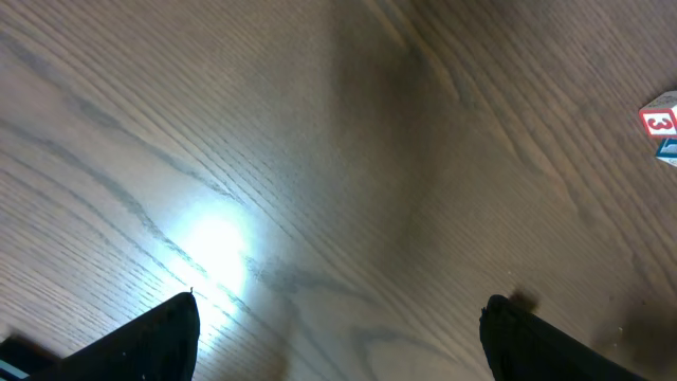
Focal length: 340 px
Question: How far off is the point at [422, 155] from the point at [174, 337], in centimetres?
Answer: Approx. 25.0 centimetres.

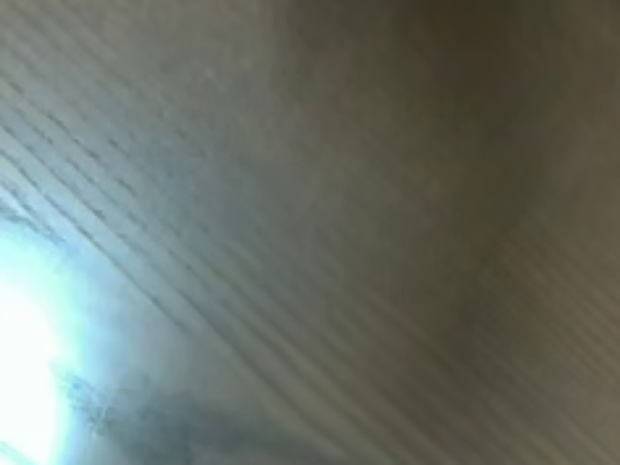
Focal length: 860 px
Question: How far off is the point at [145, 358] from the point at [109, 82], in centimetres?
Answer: Approx. 9.5 centimetres.

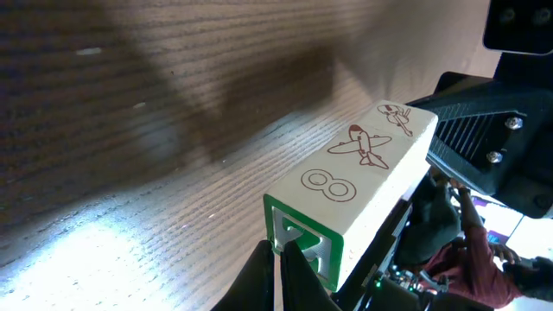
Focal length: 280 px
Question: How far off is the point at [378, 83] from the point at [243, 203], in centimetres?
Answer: Approx. 15.7 centimetres.

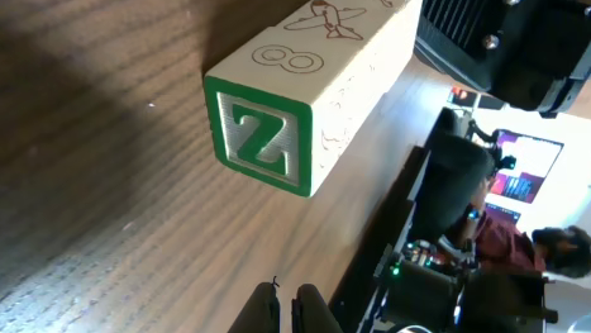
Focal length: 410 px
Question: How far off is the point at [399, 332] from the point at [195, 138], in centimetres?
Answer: Approx. 34.0 centimetres.

